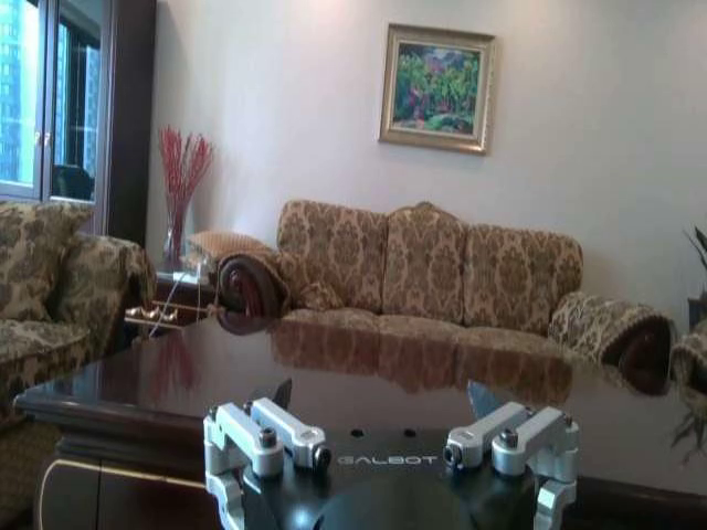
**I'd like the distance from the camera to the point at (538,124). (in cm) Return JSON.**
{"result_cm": 264.0}

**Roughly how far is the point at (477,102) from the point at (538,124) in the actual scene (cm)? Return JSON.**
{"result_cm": 46.2}

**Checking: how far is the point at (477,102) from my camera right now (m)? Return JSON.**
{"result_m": 2.659}

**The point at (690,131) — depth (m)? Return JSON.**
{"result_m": 2.566}

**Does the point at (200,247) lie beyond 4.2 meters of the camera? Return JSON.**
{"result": false}

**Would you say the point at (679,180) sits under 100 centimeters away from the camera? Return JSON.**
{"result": false}

